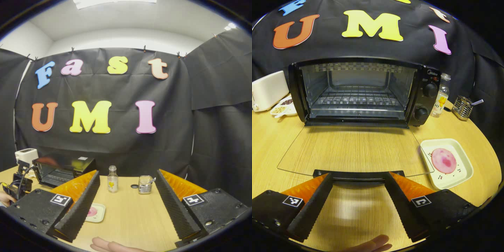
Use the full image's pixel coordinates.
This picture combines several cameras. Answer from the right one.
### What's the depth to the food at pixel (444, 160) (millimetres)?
222

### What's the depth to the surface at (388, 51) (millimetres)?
481

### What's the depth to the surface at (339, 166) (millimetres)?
187

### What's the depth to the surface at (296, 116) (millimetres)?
292

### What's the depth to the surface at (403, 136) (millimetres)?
281

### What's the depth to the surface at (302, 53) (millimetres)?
371

